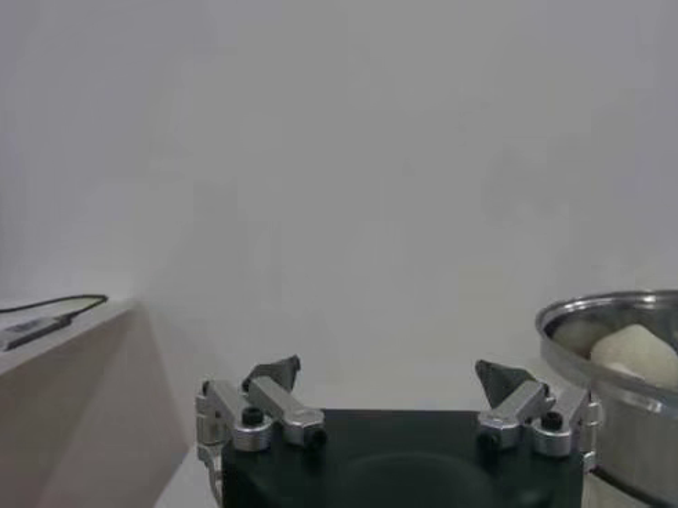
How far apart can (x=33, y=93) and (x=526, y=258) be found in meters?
0.712

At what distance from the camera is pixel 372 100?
2.006 ft

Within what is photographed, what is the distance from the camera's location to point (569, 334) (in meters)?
0.416

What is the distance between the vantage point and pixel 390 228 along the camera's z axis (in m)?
0.635

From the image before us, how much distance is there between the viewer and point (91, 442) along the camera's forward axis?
705 mm

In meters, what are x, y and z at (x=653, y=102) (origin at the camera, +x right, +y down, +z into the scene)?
(0.431, -0.207, 0.588)

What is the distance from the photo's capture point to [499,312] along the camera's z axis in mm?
643

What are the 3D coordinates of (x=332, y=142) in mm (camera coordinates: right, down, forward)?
(-8, -151, 623)

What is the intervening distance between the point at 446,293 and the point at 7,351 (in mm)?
505

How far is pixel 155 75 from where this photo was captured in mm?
624

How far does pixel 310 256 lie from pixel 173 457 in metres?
0.375

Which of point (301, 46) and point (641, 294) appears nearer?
point (641, 294)

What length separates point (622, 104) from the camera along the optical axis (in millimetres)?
591

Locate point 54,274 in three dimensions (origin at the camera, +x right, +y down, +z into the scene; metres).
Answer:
(-0.402, 0.028, 0.671)

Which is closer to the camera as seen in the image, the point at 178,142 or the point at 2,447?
the point at 178,142

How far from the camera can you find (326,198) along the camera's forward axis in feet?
2.080

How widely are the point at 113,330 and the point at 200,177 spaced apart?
0.258m

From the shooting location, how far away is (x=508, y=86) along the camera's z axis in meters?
0.598

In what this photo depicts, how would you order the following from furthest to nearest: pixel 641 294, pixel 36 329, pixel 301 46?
pixel 301 46 > pixel 36 329 > pixel 641 294

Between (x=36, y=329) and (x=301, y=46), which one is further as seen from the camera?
(x=301, y=46)

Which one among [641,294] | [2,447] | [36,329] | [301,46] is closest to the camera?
[641,294]

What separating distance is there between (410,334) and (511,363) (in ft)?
0.514

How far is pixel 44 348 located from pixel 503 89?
0.622 metres
